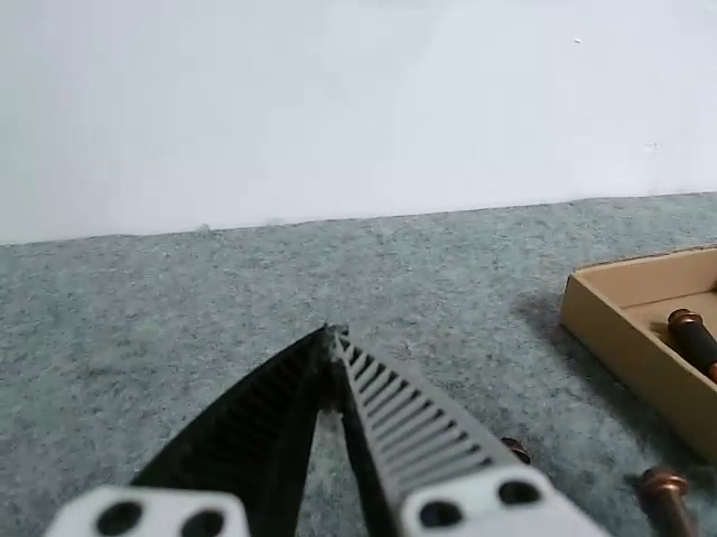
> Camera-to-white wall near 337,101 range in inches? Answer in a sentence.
Along the camera's viewing axis, the white wall near 337,101 is 16.8 inches out.
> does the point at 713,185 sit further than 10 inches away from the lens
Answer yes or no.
Yes
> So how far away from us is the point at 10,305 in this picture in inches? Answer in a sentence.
Relative to the camera, the point at 10,305 sits at a depth of 14.2 inches.
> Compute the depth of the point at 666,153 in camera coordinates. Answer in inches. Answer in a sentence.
In camera coordinates, the point at 666,153 has a depth of 20.6 inches.
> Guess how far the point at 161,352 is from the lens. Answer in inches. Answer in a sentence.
The estimated depth of the point at 161,352 from the camera is 12.6 inches.
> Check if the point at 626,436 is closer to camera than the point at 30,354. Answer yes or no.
Yes
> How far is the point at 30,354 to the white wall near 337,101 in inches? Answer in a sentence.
The straight-line distance between the point at 30,354 and the white wall near 337,101 is 11.5 inches.
